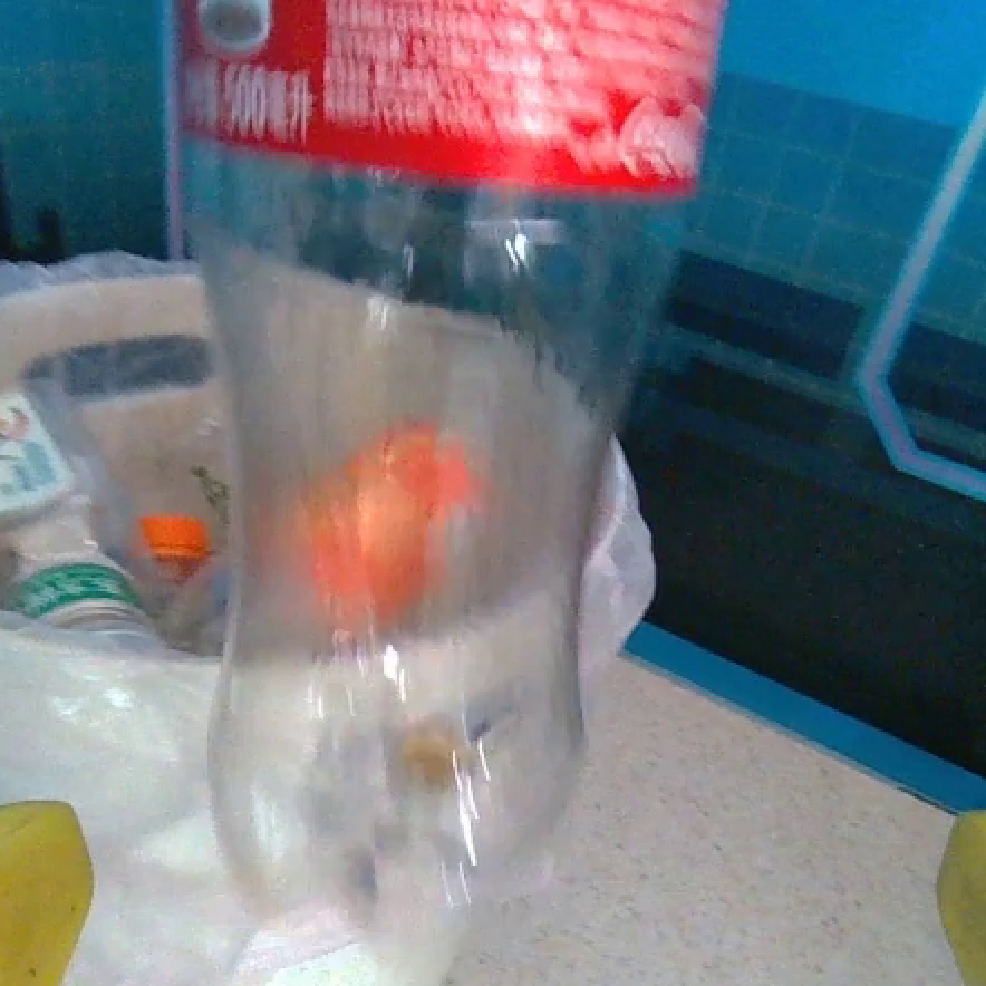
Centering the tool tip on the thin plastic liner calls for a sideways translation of 116 millimeters left.
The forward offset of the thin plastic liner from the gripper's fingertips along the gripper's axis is 90 millimeters.
